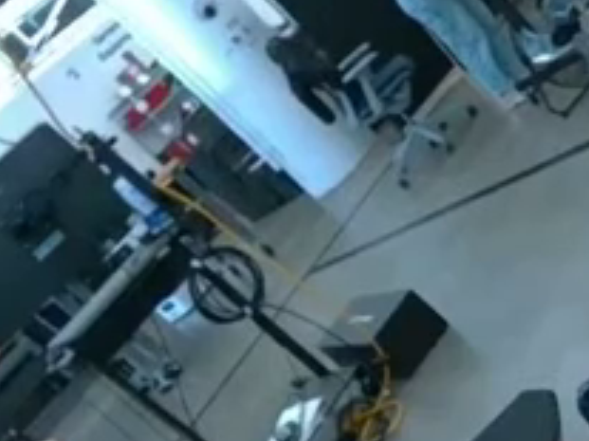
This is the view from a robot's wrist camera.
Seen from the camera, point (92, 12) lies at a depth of 17 ft.
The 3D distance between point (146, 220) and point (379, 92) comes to 7 ft.
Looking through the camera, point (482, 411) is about 9 ft away.
